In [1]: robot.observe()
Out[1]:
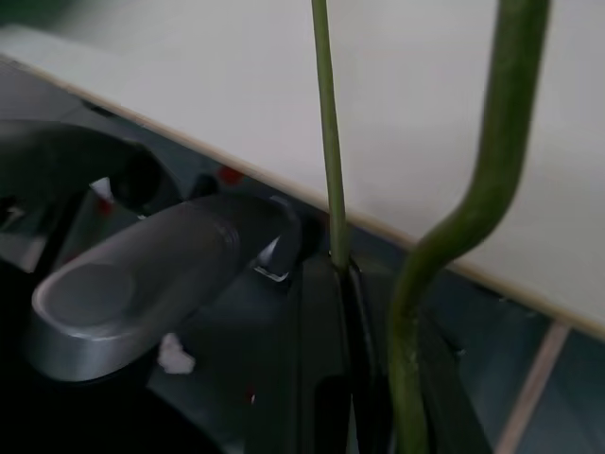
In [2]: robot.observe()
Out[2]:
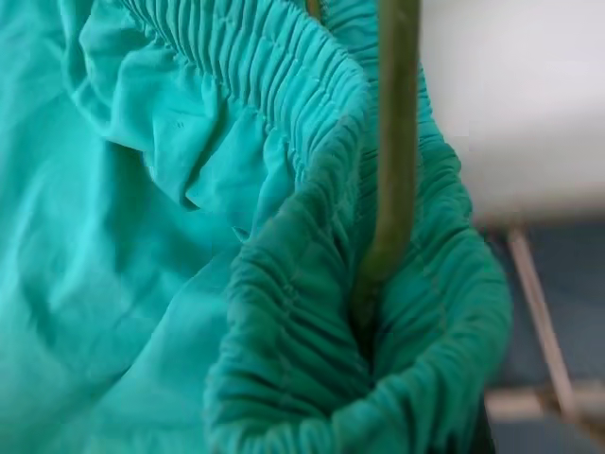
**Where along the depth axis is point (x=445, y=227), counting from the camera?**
Depth: 7.7 centimeters.

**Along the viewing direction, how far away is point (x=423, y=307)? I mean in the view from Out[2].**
That's 7.3 centimeters.

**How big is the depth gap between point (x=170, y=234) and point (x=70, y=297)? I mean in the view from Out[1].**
That's about 6.1 centimeters.

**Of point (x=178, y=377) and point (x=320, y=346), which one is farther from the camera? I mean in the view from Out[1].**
I think point (x=178, y=377).

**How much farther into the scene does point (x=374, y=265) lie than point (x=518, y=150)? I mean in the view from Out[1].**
By about 3.8 centimeters.

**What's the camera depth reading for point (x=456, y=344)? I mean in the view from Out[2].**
Maybe 6.5 centimeters.

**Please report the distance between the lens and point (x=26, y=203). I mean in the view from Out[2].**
It's about 14.2 centimeters away.

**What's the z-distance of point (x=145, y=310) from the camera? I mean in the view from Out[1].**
The camera is 26.1 centimeters from point (x=145, y=310).

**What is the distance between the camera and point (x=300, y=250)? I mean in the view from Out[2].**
Its depth is about 7.0 centimeters.

